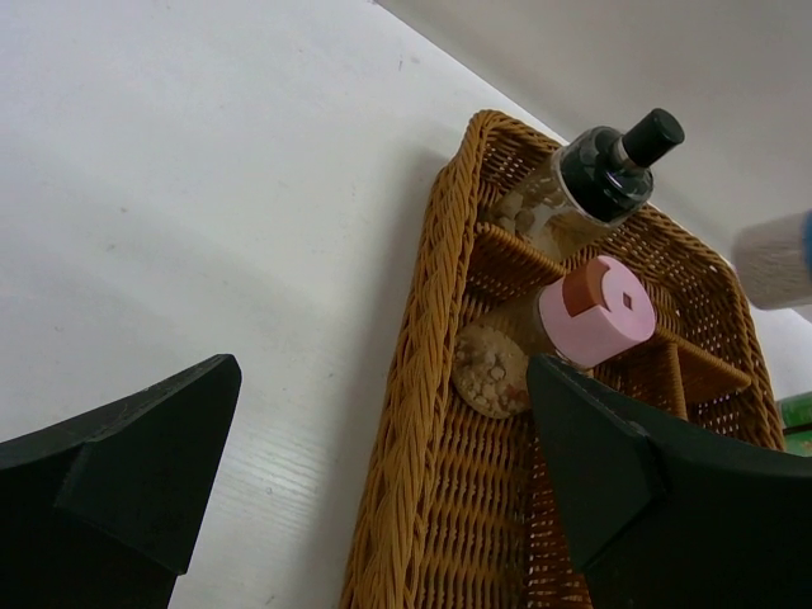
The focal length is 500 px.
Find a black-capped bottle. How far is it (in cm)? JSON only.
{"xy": [609, 171], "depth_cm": 29.0}
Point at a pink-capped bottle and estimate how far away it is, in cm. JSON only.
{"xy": [595, 311], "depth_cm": 22.5}
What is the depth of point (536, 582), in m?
0.266
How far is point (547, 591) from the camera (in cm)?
26.0
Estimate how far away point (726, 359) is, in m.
0.404
